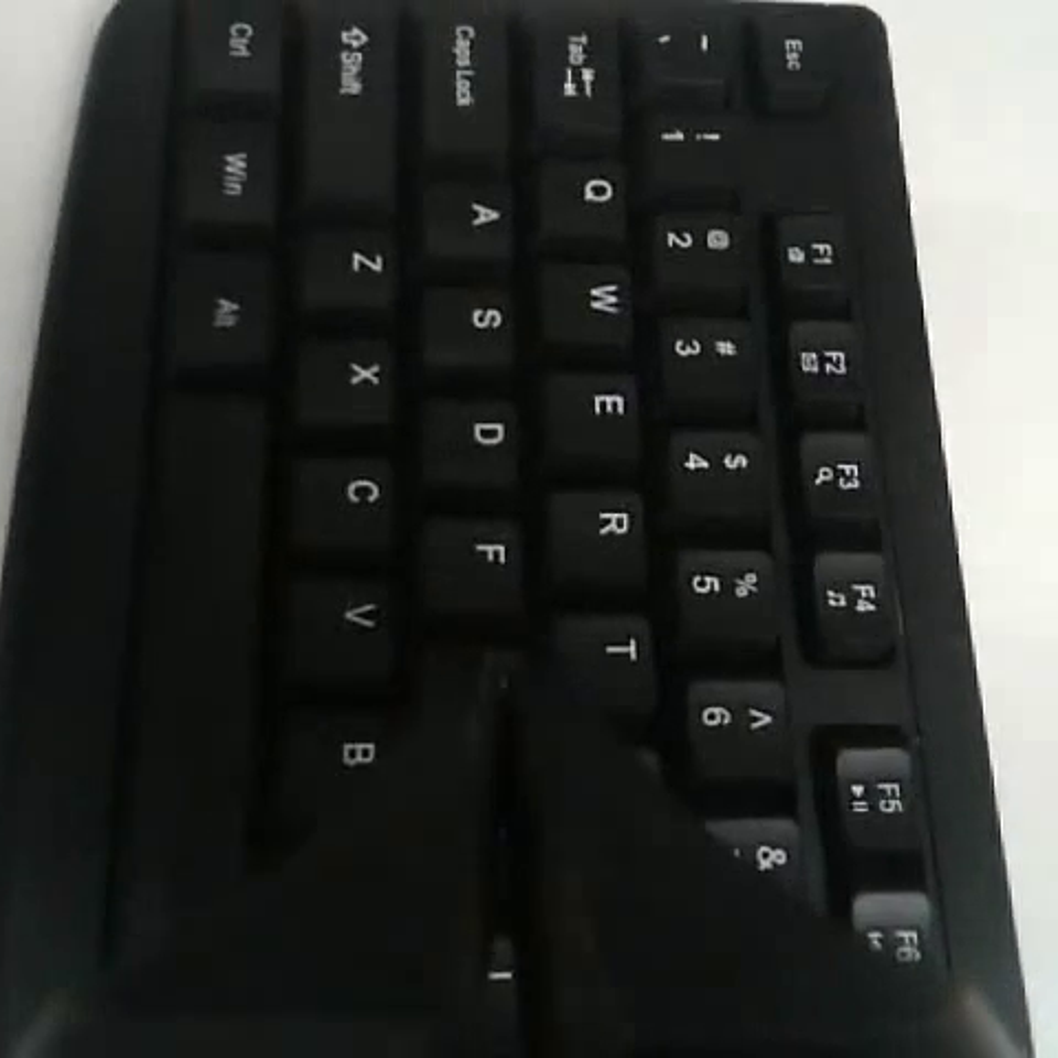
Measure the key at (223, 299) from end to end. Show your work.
True size ~ 2.0 cm
Opposite edges: (223, 254), (223, 375)
Apparent size = 375 - 254 = 121 px
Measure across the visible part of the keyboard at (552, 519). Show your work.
True size ~ 14.3 cm
Opposite edges: (12, 529), (948, 513)
Apparent size = sqrt((948 - 12)**2 + (529 - 513)**2) = 936 px
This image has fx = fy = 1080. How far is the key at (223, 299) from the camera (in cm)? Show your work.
Depth = focal length * true size / apparent size = 1080 * 2.0 / 121 = 17.9 cm
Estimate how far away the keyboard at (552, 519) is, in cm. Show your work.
Depth = focal length * true size / apparent size = 1080 * 14.3 / 936 = 16.5 cm
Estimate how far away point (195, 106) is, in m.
0.181
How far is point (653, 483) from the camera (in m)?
0.167
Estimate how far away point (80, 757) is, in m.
0.151
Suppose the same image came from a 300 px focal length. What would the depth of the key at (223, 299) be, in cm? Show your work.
Depth = focal length * true size / apparent size = 300 * 2.0 / 121 = 5.0 cm
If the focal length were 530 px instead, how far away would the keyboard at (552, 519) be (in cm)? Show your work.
Depth = focal length * true size / apparent size = 530 * 14.3 / 936 = 8.1 cm
